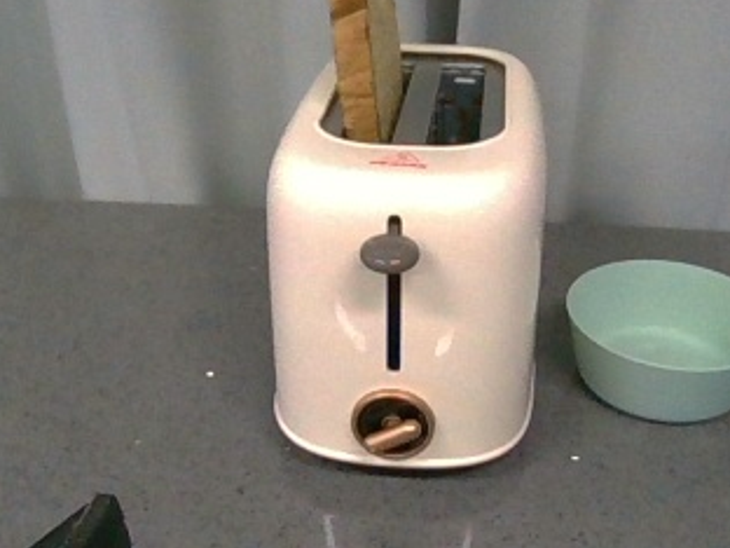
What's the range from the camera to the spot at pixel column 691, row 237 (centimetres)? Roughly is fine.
approx. 72 cm
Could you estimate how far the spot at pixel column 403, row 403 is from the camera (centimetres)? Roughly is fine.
approx. 43 cm
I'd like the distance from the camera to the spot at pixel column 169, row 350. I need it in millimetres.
approx. 575 mm
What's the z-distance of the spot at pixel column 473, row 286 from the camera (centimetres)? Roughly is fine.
approx. 40 cm
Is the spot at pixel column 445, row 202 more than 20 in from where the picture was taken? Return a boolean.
false
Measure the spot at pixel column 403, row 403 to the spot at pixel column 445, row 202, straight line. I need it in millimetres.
approx. 98 mm
